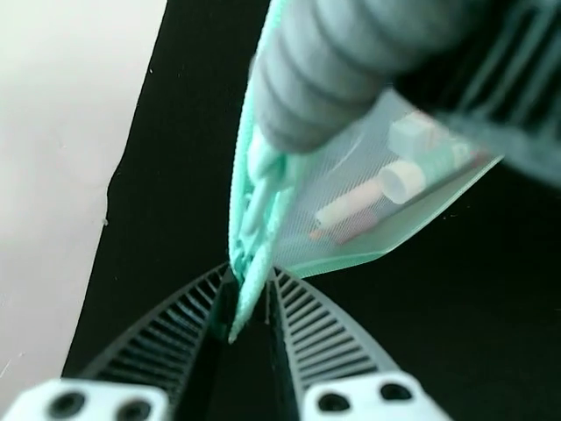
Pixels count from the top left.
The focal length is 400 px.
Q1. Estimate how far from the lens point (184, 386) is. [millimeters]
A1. 86 mm

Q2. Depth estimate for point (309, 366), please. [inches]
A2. 3.4 in

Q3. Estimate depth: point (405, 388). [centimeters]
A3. 8.0 cm

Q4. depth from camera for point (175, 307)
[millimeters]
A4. 108 mm

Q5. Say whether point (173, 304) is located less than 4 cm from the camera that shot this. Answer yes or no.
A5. No

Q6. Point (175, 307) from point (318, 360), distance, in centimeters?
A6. 4.2 cm

